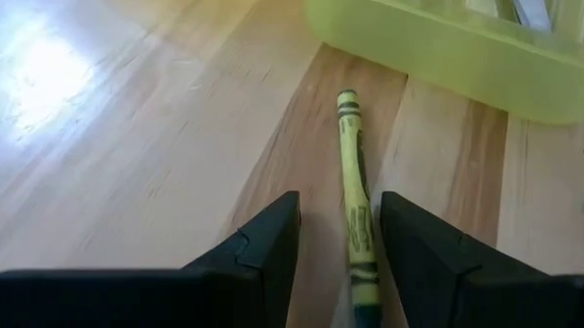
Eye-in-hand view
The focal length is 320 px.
- from the fingertips, is the yellow-green crayon under 3cm away
- Yes.
